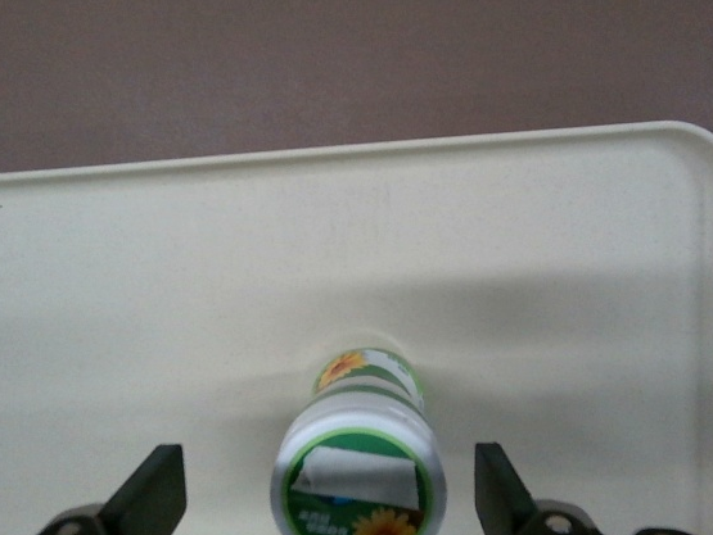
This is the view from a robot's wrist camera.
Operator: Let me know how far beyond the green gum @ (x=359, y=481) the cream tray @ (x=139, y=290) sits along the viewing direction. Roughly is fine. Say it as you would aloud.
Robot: Nine centimetres
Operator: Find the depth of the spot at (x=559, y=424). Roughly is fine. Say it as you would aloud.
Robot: Twenty-three centimetres
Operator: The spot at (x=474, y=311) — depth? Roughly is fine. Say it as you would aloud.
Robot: Twenty-two centimetres
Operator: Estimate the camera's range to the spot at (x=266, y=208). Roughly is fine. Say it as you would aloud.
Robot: Twenty-three centimetres
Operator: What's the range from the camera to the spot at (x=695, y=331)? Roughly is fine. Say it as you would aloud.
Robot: Twenty-two centimetres
